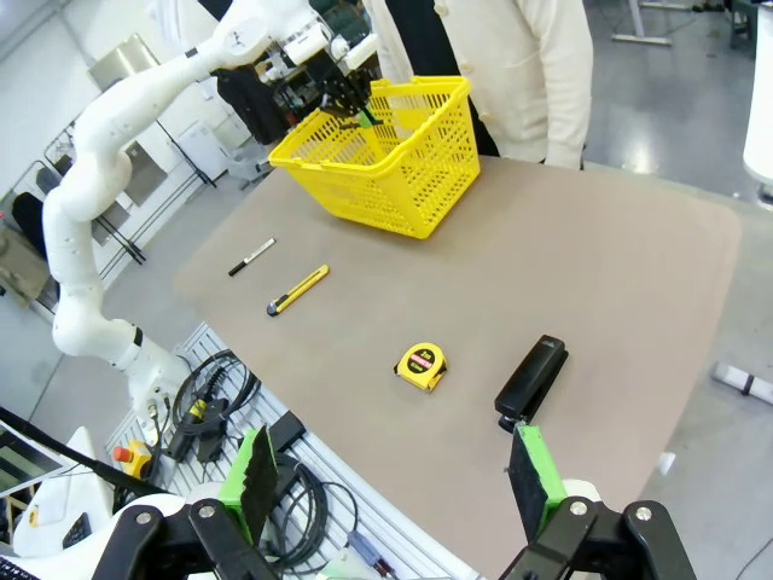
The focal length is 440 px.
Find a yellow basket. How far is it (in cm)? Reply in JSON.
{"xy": [393, 175], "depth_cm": 61.3}
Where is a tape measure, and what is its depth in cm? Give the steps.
Pixel: (423, 367)
Opposite edges: (411, 382), (435, 346)
Span in pixels = sqrt((435 - 411)^2 + (382 - 346)^2) = 43 px
Actual span ≈ 5.8 cm
Depth = focal length * actual span / span in pixels = 440 * 5.8 / 43 = 59.3 cm
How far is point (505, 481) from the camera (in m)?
0.447
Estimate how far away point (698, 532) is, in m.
0.839
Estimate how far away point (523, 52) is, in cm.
67.7
